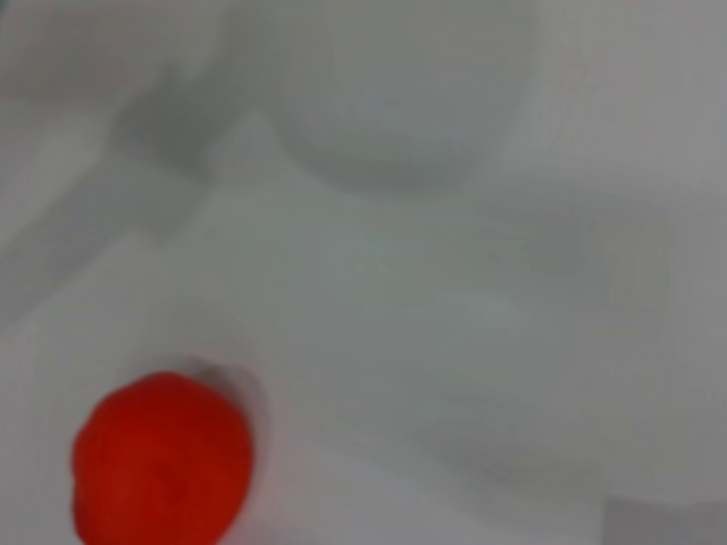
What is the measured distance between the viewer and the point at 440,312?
32.2 centimetres

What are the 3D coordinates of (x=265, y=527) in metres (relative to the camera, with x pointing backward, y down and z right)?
(-0.323, 0.118, -0.049)

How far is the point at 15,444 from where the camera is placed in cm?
40.8

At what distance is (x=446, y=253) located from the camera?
1.088 ft

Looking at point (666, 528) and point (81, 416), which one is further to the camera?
point (81, 416)

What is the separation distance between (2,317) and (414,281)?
285 mm

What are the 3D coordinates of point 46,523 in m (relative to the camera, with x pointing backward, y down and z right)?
(-0.378, 0.136, -0.177)

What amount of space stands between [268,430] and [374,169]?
0.14 metres

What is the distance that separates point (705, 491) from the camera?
255 millimetres

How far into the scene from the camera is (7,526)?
389 mm

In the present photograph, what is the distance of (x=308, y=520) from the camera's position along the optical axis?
315 mm

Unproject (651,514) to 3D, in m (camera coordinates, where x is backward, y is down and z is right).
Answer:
(-0.260, 0.090, 0.105)

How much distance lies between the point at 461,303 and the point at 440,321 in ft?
0.04

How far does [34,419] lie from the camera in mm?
408

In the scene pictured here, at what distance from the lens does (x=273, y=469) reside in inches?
13.05

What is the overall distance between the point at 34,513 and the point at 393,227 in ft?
0.83

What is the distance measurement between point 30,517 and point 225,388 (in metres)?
0.14

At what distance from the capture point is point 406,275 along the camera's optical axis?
0.34 metres

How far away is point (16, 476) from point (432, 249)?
27.4 cm
